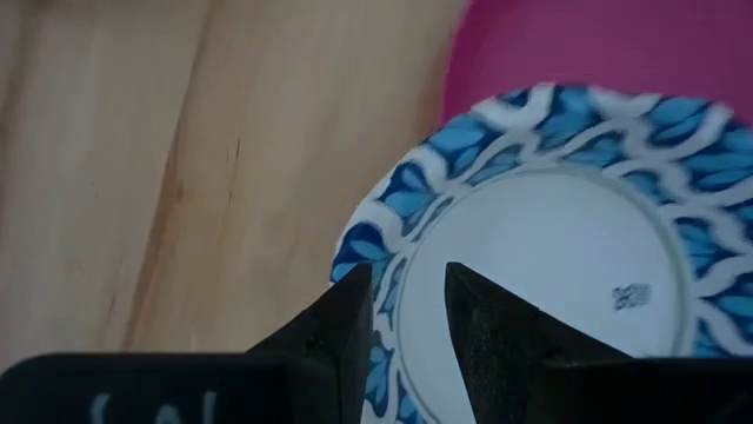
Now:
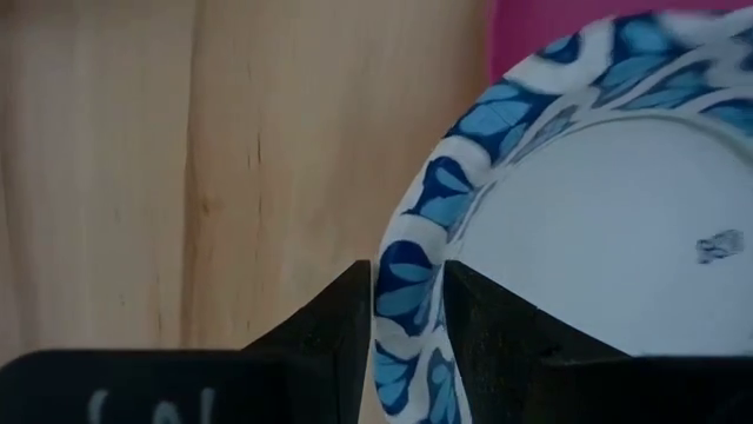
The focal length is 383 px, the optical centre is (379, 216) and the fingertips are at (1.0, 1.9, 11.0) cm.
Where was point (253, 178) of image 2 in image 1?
[228, 175]
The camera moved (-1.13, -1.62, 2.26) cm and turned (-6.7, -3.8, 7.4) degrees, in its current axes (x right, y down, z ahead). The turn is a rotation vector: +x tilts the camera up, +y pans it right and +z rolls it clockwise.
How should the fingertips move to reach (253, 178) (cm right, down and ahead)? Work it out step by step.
Same point in image 1: (228, 175)
Lens distortion: small
Corrected for the turn = (228, 175) rotated by (6.7, 3.8, -7.4) degrees = (248, 149)
Parallax in y = 149 - 178 = -29 px
Pixels from centre = 149 - 216 = -67 px
Depth = (focal length * move down - pixels from centre * move ahead) / parallax = (383 * (-1.62) - (-67) * 2.26) / (-29) = (-620.46 - (-151.42)) / (-29) = -469.04 / (-29) = 16.2 cm
Right of the camera = (x - centre x) * depth / focal length = (253 - 379) * 16.2 / 383 = -5.3 cm
Down from the camera = (y - centre y) * depth / focal length = (178 - 216) * 16.2 / 383 = -1.6 cm
From the fingertips = (right, down, depth) - fingertips = (-5.3, -1.6, 16.2) - (1.0, 1.9, 11.0) = (-6.3, -3.5, 5.2) cm
Between the fingers? no
